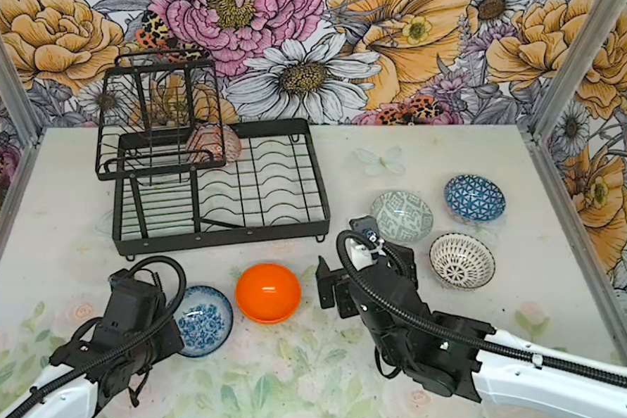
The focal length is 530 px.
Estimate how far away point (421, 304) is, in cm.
60.8
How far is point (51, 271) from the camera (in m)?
1.008
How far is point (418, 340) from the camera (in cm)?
60.7
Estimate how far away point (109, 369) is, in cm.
61.4
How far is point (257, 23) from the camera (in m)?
1.064
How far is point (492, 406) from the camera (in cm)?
85.1
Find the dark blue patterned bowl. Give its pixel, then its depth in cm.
(475, 198), 109.0 cm
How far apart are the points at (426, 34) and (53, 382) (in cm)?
91.3
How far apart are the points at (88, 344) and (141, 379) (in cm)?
14.6
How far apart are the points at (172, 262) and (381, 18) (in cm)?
64.6
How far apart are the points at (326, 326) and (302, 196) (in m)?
0.273
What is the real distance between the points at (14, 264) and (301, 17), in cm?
73.1
